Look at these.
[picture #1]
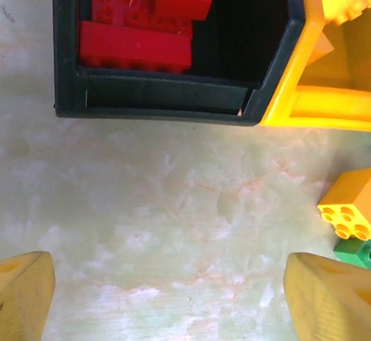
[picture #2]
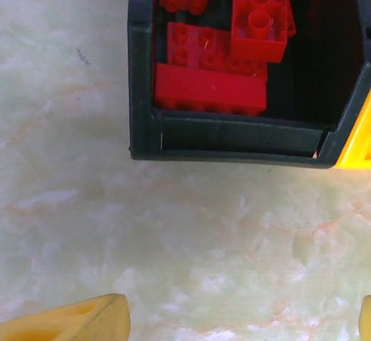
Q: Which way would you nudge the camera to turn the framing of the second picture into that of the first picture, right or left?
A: right
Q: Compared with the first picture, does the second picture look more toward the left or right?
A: left
